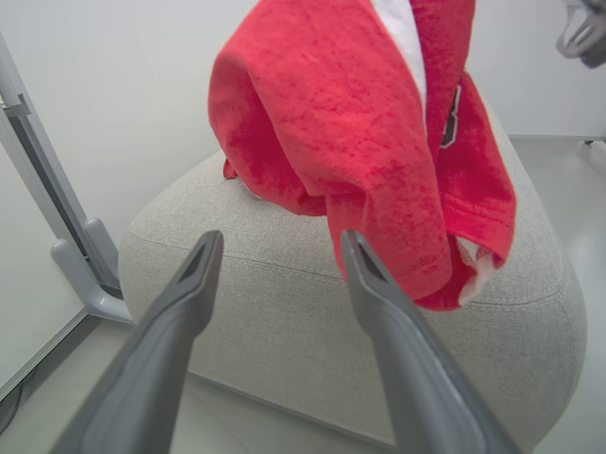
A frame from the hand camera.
Operator: the spot at pixel x=576, y=218 vs the spot at pixel x=502, y=313, which is further away
Answer in JSON.
Robot: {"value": "spot at pixel x=576, y=218"}
Operator: Please determine whether the spot at pixel x=319, y=159 is closer to the camera than the spot at pixel x=228, y=207. Answer in JSON.
Robot: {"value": true}
Operator: What's the range from the camera to the spot at pixel x=209, y=35, in centimeters? Answer in JSON.
Robot: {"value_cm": 90.1}
Operator: what is distance of the spot at pixel x=327, y=298 to the camera
(in centimeters) Answer in JSON.
Robot: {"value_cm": 29.9}
